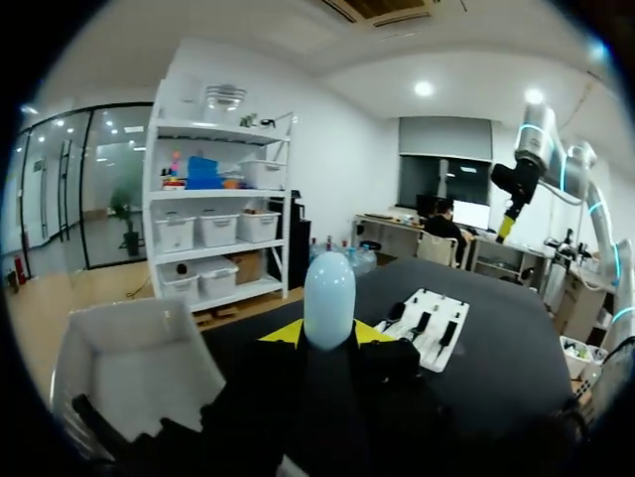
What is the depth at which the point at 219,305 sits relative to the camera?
1531 millimetres

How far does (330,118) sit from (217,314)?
2.523 metres

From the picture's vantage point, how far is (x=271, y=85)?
169.2cm

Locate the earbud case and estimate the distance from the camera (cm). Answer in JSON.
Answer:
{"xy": [329, 288], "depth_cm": 9.2}

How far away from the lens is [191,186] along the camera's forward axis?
117.3 cm

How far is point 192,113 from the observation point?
1278mm

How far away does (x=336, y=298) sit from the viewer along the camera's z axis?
91 millimetres

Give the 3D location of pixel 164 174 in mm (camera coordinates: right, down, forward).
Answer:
(-1268, -533, 1201)

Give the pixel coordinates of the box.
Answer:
[139,368]

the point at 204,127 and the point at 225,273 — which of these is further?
the point at 225,273

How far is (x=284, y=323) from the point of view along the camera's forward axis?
382mm

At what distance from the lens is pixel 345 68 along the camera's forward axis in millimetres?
1751

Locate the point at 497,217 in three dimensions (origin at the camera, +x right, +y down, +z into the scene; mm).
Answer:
(2352, -353, 2153)

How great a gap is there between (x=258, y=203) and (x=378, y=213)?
2.115 m

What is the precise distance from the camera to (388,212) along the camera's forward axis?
3.383 meters

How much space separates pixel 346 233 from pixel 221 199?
177.9cm

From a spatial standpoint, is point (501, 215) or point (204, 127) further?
point (501, 215)

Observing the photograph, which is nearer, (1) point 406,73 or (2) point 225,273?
(2) point 225,273

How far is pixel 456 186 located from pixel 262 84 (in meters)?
2.927
